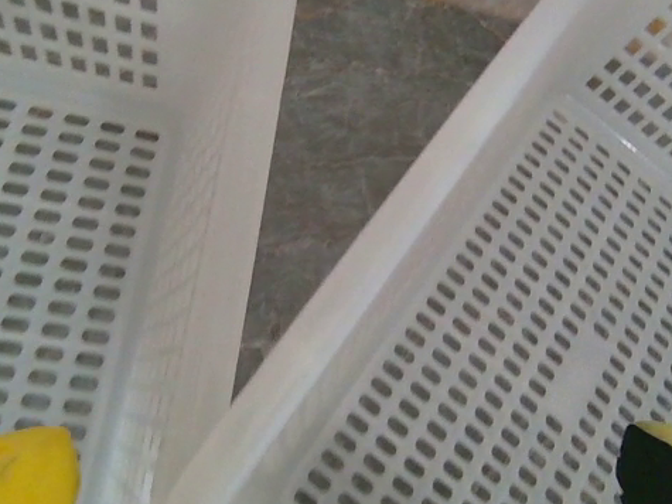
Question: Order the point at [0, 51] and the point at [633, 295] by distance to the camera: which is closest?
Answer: The point at [0, 51]

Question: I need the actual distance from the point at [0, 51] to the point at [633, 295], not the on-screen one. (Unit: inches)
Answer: Approx. 13.0 inches

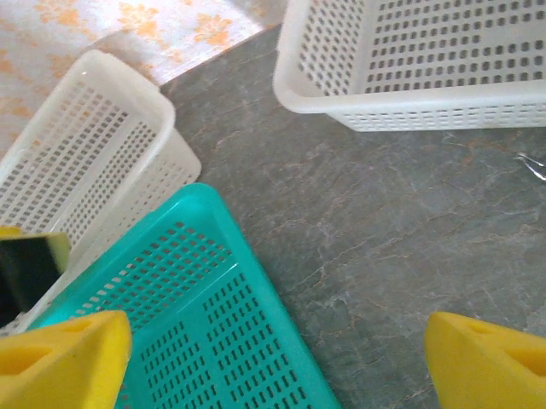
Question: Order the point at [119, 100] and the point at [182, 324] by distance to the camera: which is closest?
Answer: The point at [182, 324]

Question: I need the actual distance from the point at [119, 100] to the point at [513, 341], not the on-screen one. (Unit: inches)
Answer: Approx. 20.9 inches

